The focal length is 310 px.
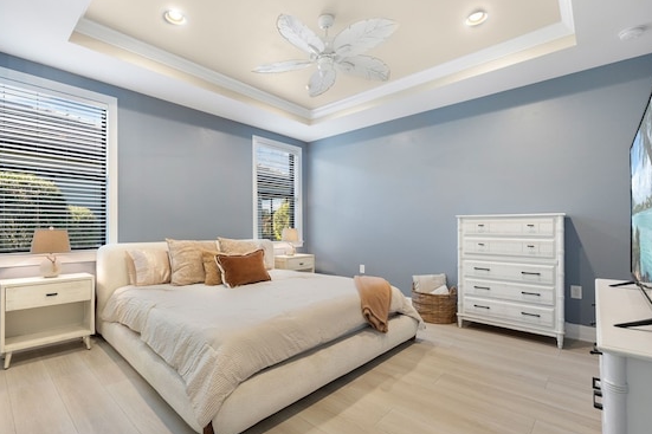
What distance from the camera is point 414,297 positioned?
3.91m

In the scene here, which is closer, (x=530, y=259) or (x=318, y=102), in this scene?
(x=530, y=259)

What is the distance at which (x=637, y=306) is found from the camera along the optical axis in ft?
4.82

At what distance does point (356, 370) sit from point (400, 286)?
7.24 feet

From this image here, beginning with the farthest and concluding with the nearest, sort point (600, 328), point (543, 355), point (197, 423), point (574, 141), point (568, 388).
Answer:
point (574, 141), point (543, 355), point (568, 388), point (197, 423), point (600, 328)

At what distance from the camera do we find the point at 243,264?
3003mm

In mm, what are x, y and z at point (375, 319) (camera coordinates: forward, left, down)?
(2487, -388, 823)

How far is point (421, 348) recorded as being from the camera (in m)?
2.85

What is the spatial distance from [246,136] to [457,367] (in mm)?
3871

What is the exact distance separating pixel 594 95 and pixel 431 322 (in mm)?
2776

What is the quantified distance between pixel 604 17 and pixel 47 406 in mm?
4566

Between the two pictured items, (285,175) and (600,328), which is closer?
(600,328)

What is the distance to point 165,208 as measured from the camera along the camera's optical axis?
11.9 feet

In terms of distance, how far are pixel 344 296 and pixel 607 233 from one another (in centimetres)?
260

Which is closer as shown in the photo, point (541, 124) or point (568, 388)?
point (568, 388)

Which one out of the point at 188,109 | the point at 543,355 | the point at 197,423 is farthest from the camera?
the point at 188,109

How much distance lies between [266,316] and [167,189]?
257 cm

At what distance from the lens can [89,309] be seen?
2.68m

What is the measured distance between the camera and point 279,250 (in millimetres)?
5088

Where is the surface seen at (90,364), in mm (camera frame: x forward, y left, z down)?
(2320, 1866, 1171)

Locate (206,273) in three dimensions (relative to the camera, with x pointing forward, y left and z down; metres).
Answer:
(3.02, 1.19, 0.57)

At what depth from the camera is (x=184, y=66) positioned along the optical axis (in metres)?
3.25

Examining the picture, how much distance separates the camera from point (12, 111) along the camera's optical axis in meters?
2.65
